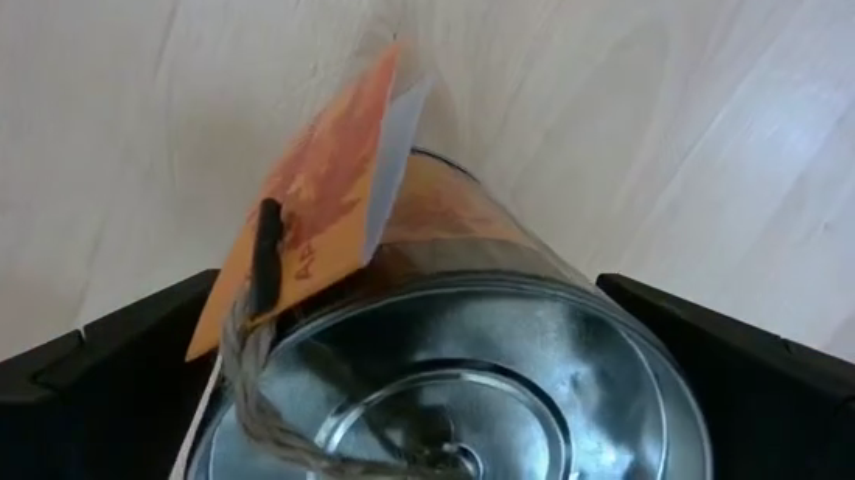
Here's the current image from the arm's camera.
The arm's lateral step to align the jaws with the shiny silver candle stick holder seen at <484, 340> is 8 mm right.
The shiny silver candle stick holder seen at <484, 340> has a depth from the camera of 72 mm.
